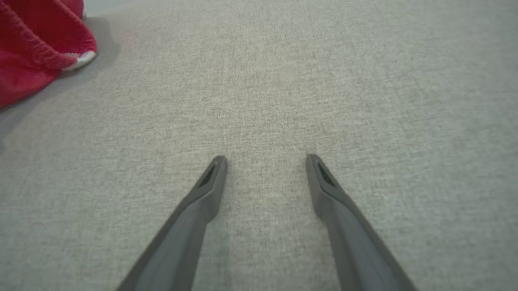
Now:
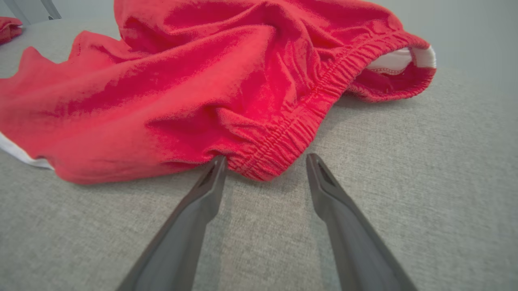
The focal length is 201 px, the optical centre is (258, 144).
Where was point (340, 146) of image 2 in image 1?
[183, 25]
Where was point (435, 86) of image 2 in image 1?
out of view
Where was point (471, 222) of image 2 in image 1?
[262, 28]
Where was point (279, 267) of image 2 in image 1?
[137, 88]
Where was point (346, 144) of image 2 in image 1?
[187, 23]
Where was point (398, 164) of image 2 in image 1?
[220, 19]
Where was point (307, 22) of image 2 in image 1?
out of view
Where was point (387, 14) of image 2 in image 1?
out of view
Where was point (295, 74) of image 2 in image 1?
out of view
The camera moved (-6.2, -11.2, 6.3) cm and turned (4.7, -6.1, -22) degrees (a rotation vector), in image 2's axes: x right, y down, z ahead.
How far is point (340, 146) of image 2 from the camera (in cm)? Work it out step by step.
In image 1: (183, 25)
Lens distortion: small
Without the rotation = (183, 25) rotated by (-4.7, 6.1, 22) degrees = (252, 34)
Parallax in y = 34 - 146 = -112 px
Pixels from centre = 34 - 144 = -110 px
Depth = (focal length * move down - pixels from centre * move ahead) / parallax = (201 * (-11.2) - (-110) * 6.3) / (-112) = (-2251.2 - (-693)) / (-112) = -1558.2 / (-112) = 13.9 cm
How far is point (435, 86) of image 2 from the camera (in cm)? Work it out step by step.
In image 1: out of view, so can't triangulate
Estimated depth ≈ 19.2 cm
